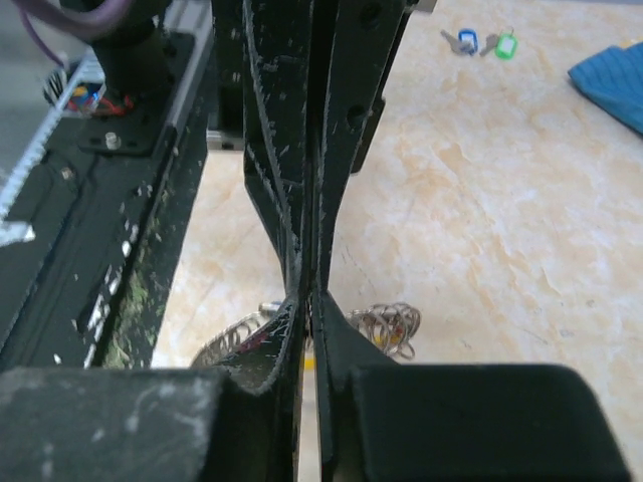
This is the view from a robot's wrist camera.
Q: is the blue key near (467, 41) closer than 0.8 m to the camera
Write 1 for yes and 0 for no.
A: 1
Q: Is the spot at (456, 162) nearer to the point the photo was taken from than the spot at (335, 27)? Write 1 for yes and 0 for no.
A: 0
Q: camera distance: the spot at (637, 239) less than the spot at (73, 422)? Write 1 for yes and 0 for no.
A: 0
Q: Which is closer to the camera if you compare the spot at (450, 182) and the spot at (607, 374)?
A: spot at (607, 374)
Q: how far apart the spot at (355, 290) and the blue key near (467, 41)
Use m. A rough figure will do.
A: 0.38
